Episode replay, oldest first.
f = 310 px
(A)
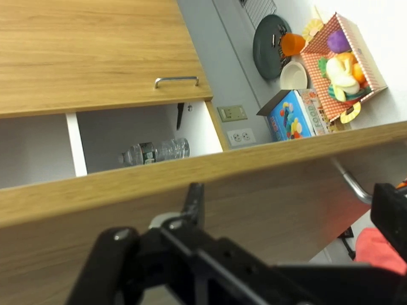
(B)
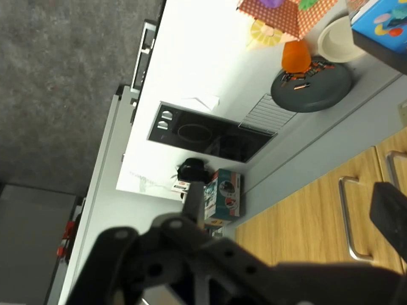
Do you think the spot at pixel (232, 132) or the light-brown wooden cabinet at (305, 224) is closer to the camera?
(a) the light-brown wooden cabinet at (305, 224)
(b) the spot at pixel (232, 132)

a

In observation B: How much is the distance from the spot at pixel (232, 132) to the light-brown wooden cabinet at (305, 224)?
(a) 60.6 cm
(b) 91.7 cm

b

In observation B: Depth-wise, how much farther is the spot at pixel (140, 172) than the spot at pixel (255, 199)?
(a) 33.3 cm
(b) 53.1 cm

a

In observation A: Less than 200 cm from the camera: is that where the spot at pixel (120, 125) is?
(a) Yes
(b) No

a

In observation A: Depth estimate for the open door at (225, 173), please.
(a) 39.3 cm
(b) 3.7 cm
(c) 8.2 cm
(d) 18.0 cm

d

